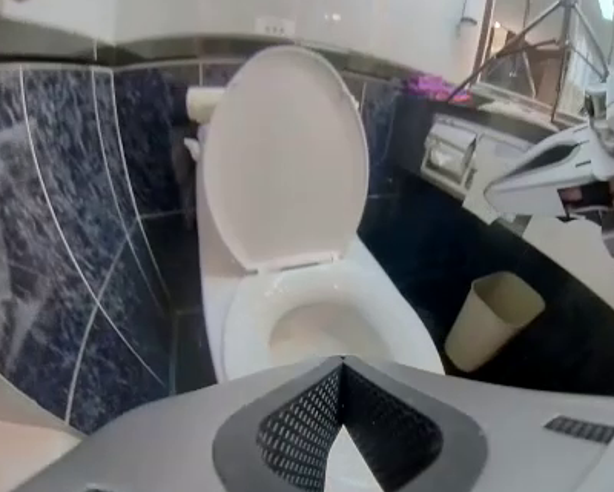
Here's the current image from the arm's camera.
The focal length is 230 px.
<question>Who's farther from the camera here, the surface at (461, 109) or the surface at (382, 391)?</question>
<answer>The surface at (461, 109)</answer>
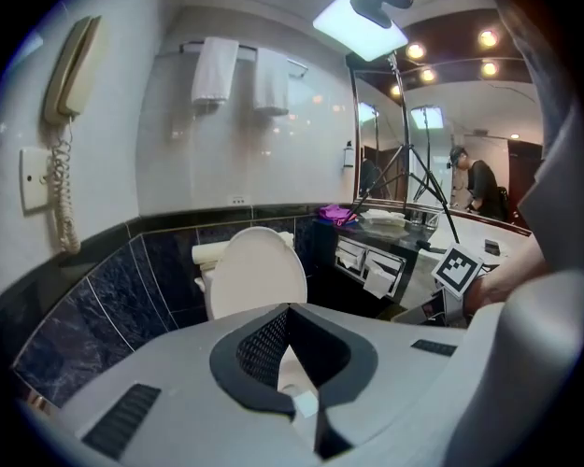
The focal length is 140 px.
<question>Who's farther from the camera here, the surface at (386, 139) or the surface at (235, 176)?</question>
<answer>The surface at (386, 139)</answer>
